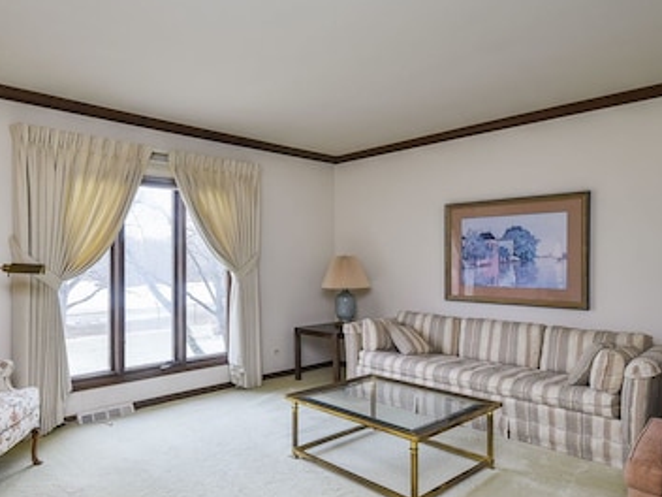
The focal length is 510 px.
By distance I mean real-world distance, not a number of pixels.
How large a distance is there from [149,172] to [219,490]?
269 centimetres

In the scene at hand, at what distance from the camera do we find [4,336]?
10.5 ft

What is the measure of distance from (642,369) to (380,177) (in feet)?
9.96

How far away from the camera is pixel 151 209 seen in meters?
4.29

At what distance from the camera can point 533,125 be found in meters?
4.81

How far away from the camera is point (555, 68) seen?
373cm

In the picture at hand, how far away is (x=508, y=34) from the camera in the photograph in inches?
123

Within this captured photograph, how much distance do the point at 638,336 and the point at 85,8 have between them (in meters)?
4.17

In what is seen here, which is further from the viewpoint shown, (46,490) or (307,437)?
(307,437)

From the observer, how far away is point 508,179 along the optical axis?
4.91 metres

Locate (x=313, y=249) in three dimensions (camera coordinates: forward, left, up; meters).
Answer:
(5.79, 0.25, -0.03)

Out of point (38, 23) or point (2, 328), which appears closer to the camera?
point (38, 23)

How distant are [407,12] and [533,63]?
3.97ft

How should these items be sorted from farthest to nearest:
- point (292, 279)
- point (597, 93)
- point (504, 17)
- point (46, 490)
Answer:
point (292, 279)
point (597, 93)
point (504, 17)
point (46, 490)

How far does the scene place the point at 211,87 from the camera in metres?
3.56

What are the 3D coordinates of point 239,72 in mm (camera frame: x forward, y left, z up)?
(3334, 617, 1127)

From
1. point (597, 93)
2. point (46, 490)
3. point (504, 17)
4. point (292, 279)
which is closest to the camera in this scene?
point (46, 490)

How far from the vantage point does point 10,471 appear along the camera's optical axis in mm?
2644

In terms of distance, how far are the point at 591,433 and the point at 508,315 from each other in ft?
4.86

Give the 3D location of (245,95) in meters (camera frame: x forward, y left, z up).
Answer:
(3.75, 0.65, 1.11)

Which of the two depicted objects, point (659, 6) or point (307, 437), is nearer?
point (659, 6)

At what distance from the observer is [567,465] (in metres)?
3.37

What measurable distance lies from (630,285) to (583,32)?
2.04 m
